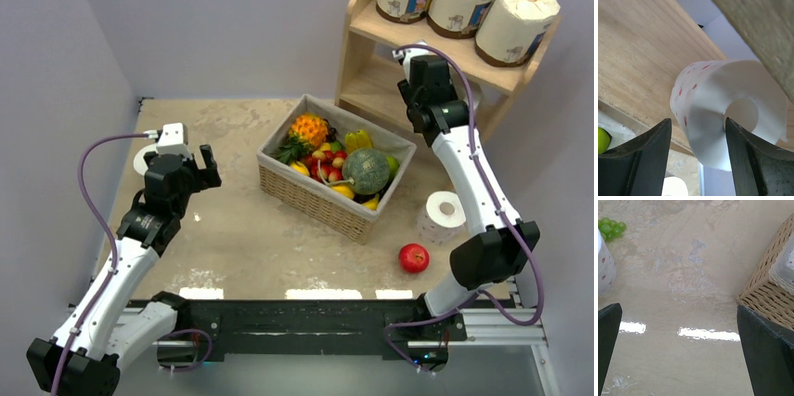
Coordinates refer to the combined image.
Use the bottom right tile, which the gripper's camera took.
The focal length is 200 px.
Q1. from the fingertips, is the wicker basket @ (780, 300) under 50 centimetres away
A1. yes

